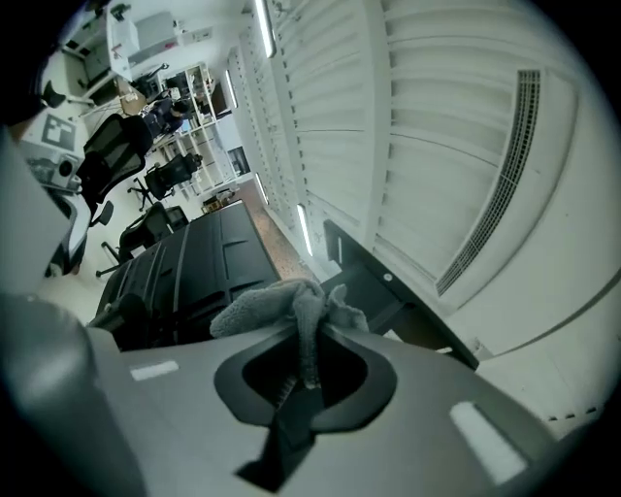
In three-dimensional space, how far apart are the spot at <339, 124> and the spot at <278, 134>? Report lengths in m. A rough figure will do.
2.0

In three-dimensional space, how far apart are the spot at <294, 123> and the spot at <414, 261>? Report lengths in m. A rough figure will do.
2.7

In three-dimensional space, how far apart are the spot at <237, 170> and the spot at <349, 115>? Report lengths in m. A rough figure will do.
4.7

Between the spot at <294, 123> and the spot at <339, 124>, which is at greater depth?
spot at <294, 123>

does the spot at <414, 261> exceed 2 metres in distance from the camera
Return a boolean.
false

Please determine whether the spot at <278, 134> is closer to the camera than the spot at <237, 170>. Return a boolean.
true

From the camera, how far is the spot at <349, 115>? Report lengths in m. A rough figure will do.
1.1

